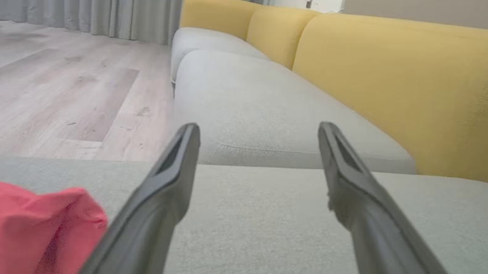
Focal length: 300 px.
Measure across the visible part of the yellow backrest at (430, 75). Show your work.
Real size ≈ 38.9 cm
Endpoints: (414, 158), (440, 25)
Size in the image = √((440 − 414)² + (158 − 25)²) = 136 px
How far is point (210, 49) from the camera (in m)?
1.515
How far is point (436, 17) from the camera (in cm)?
120.6
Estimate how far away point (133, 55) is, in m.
2.617
